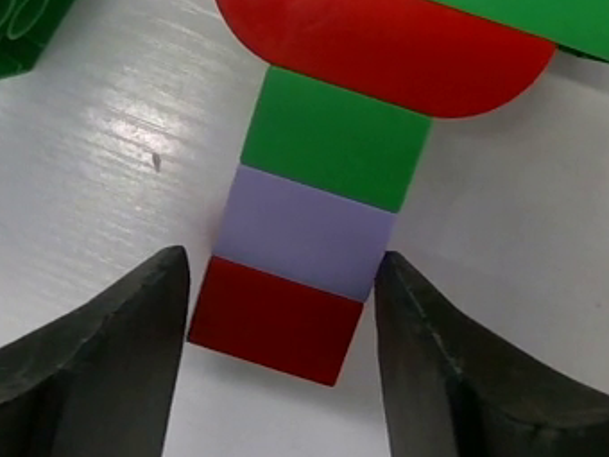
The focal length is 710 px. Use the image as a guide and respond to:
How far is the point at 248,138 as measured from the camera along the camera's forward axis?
0.132 metres

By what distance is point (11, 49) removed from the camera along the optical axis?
0.473 feet

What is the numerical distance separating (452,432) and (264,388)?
11.2cm

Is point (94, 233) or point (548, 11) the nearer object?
point (548, 11)

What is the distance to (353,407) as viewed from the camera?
0.179 meters

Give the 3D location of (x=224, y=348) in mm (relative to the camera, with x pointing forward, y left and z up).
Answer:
(144, 16, -24)

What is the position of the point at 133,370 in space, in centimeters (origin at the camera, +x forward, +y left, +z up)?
(10.9, 2.6, -2.1)

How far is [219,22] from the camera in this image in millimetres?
152

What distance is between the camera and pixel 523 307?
169 millimetres

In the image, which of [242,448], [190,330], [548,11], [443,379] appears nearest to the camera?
[443,379]

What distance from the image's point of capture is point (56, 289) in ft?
0.569

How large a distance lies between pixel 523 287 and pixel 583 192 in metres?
0.026

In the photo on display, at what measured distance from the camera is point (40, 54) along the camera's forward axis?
0.156 m

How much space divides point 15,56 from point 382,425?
0.123 meters

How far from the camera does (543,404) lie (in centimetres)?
7.3

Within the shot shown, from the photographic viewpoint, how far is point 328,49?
124 mm

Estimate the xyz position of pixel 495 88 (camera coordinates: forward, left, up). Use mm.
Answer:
(124, -34, 25)

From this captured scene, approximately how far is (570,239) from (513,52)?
59 mm

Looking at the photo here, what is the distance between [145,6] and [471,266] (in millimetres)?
95

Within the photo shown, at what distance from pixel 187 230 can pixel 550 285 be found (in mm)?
87

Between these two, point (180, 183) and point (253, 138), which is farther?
point (180, 183)

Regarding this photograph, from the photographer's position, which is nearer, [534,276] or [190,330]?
[190,330]

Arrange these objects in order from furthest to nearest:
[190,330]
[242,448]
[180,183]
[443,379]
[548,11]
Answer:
[242,448], [180,183], [190,330], [548,11], [443,379]
